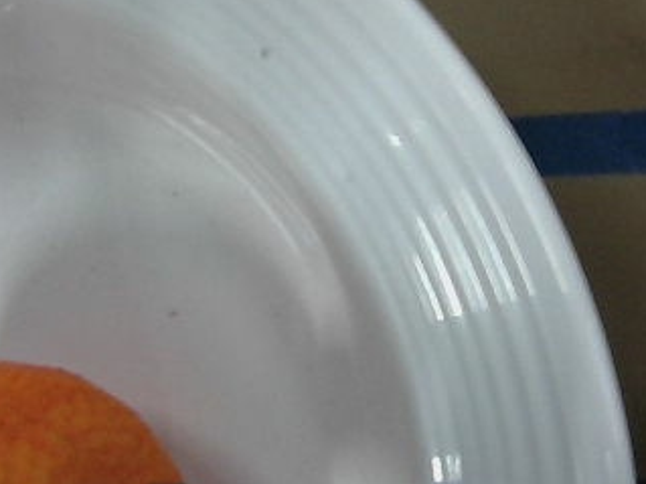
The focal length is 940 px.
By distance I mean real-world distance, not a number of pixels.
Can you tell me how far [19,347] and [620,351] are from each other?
0.117 m

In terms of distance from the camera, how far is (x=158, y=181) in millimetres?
169

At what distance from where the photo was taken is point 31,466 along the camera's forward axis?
0.447ft

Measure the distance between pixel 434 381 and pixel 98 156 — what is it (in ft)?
0.255

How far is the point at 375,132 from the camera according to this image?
0.425 ft

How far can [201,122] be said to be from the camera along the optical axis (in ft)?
0.506

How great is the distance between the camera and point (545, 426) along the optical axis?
0.126 metres

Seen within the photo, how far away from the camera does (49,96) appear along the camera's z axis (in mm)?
170

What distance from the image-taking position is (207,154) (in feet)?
0.521

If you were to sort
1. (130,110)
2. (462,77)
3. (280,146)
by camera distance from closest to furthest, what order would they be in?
1. (462,77)
2. (280,146)
3. (130,110)

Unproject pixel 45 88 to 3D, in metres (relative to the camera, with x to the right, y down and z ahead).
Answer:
(-0.050, -0.028, 0.169)

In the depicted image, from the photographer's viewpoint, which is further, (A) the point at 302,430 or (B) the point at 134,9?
(A) the point at 302,430

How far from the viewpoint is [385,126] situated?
0.128 m

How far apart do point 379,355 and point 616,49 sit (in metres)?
0.059

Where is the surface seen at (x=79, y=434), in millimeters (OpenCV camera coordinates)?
(-37, 29, 145)

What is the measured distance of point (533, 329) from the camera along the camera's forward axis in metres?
0.124

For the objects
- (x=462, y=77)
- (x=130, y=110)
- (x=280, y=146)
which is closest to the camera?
(x=462, y=77)

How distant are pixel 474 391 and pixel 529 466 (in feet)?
0.040

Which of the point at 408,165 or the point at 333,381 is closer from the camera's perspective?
the point at 408,165

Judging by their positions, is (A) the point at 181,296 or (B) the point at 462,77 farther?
(A) the point at 181,296

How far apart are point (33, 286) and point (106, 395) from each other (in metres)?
0.042

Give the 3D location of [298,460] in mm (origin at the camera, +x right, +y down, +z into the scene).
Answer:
(-4, 39, 169)

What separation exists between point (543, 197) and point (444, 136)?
0.015m
